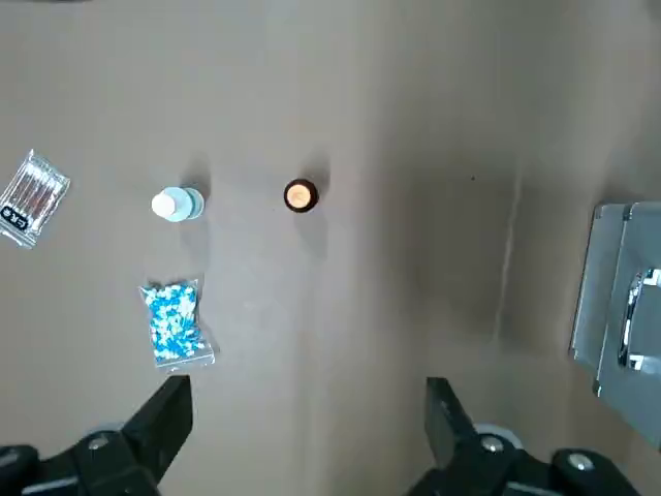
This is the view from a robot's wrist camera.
Prompt: How far must the end effector move forward until its tips are level with the small white bottle at pixel [176, 204]?
1. 21.5 inches
2. 32.8 inches
3. 49.9 inches
4. 14.2 inches
Response: 4. 14.2 inches

Prompt: If you want to line up with the small white bottle at pixel [176, 204], is it a left or a right move?
1. right
2. left
Response: 2. left

Prompt: What up/down adjustment of the end effector, in its own frame, centers it on the small white bottle at pixel [176, 204]?
1. 2.7 inches down
2. 2.7 inches up
Response: 2. 2.7 inches up

